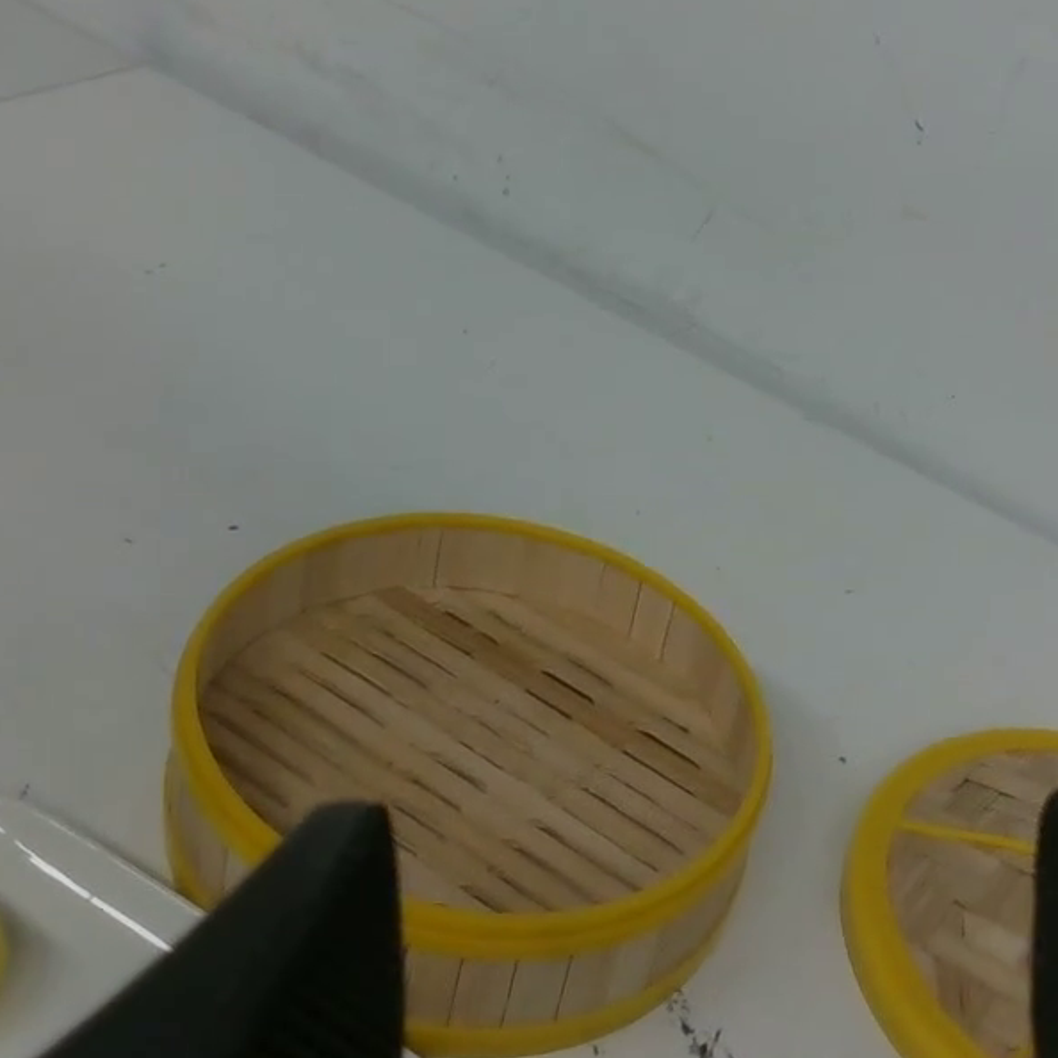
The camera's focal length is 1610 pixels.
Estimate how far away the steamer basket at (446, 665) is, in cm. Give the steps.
True size ≈ 22.5 cm
Edge pixels: (218, 598), (716, 931)
Apparent size = √((716 − 218)² + (931 − 598)²) = 599 px
Distance = focal length × true size ÷ apparent size = 1610 × 22.5 ÷ 599 = 60.5 cm
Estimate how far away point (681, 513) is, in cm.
83.2
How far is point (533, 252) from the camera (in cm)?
102.7
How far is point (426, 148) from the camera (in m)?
1.04
